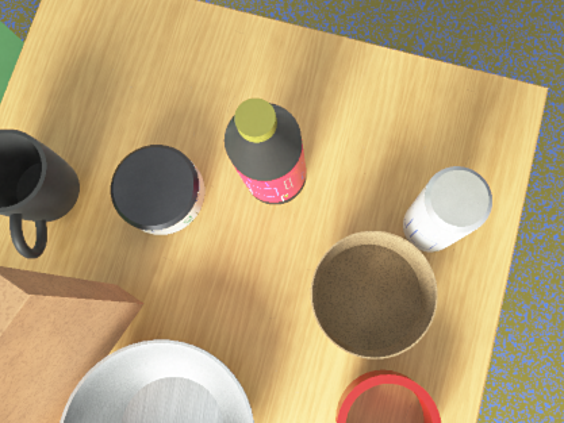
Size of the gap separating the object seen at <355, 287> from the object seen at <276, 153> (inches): 3
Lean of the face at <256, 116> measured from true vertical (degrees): 90
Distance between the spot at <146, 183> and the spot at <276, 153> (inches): 7
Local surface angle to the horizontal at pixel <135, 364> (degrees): 51
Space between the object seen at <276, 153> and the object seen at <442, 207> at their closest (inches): 4
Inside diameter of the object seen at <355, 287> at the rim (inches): 4
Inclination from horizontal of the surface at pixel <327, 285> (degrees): 0
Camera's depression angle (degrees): 78
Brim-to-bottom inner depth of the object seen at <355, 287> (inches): 2
